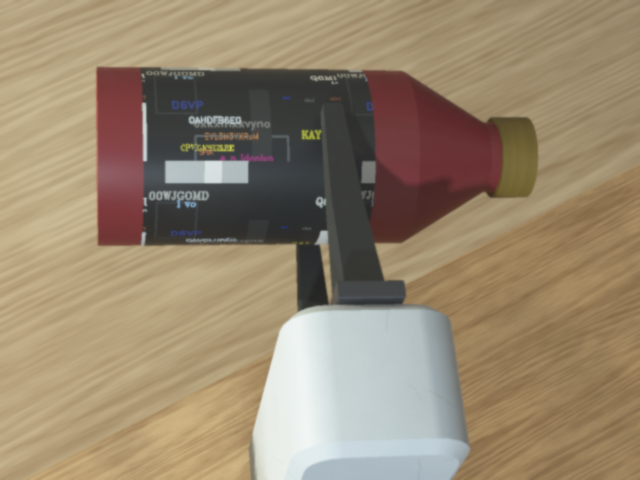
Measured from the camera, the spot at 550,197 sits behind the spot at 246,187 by 132 cm.
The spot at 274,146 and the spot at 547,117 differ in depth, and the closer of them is the spot at 274,146.
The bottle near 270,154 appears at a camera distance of 47 cm.
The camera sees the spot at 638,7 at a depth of 194 cm.
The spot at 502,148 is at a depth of 50 cm.
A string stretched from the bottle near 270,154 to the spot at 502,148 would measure 9 cm.
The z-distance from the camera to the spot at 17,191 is 179 cm.
